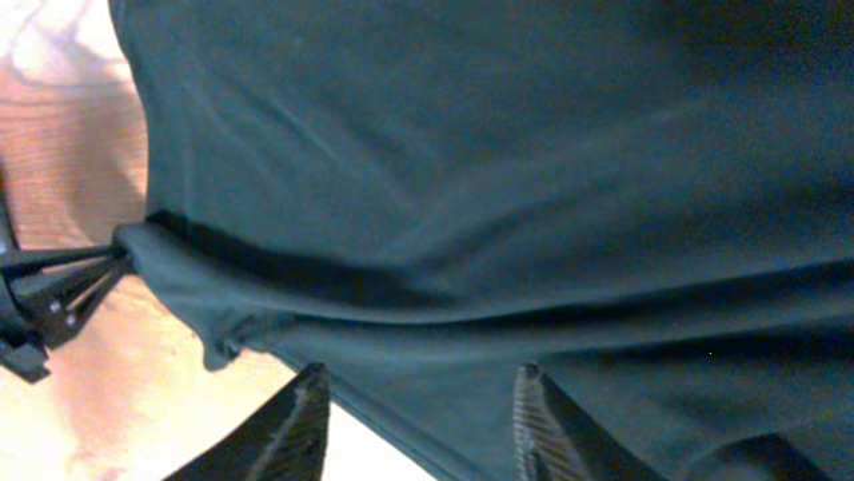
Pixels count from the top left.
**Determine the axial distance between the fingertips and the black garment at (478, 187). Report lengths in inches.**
6.2 inches.

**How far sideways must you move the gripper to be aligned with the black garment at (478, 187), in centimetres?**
Right by 3.0 centimetres.

